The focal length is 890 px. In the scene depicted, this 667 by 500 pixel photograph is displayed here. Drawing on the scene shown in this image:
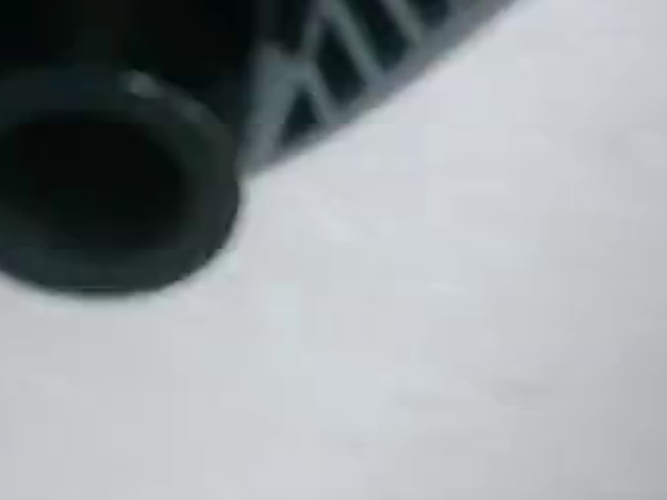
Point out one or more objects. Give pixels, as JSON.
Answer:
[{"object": "black sleeve", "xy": [87, 185]}]

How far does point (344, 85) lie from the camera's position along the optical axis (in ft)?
0.287

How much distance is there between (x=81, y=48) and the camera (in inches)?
2.99

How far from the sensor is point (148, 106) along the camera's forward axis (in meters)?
0.076

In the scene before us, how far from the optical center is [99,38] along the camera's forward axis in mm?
77
